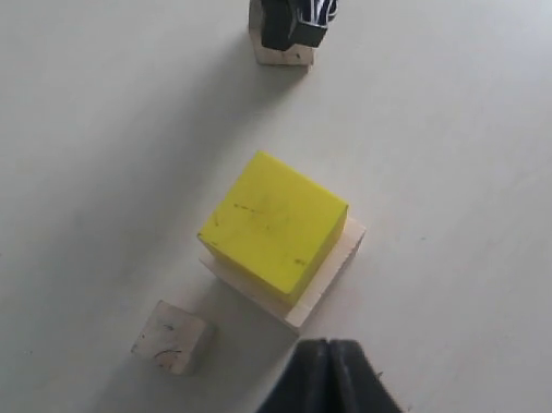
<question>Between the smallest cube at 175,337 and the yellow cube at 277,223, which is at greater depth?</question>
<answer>smallest cube</answer>
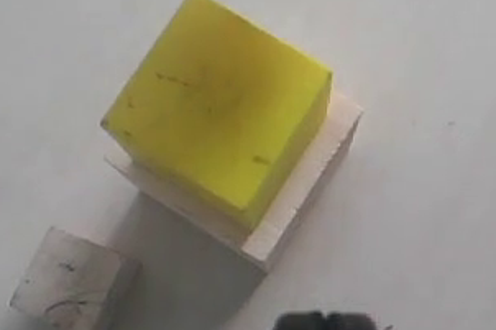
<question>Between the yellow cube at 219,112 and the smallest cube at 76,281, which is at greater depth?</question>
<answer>smallest cube</answer>
